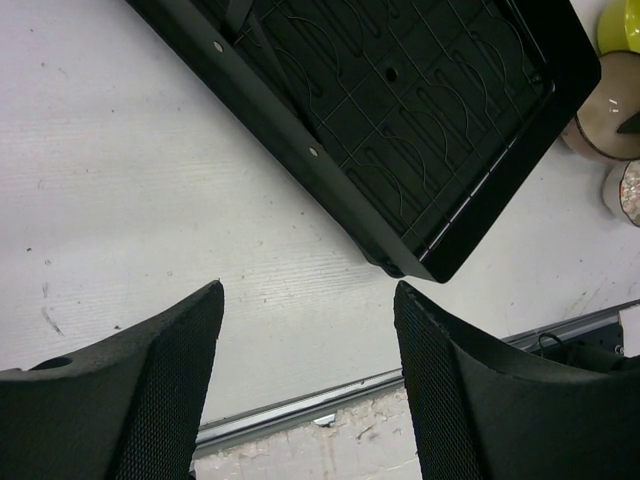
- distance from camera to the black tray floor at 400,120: 38.9 centimetres
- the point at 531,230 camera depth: 50.5 centimetres
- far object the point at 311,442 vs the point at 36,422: The point at 311,442
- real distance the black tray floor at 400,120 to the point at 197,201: 21.2 centimetres
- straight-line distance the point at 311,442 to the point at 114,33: 41.9 centimetres
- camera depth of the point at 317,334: 40.3 centimetres
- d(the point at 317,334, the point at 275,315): 5.1 centimetres
